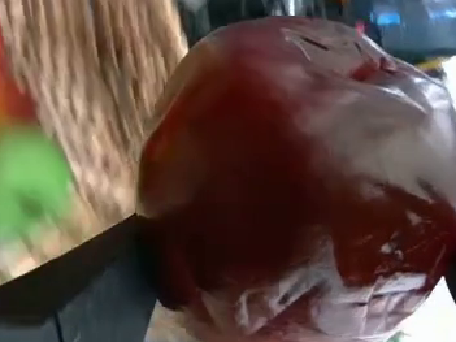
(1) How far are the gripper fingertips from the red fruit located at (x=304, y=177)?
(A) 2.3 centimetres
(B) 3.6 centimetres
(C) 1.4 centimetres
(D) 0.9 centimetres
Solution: B
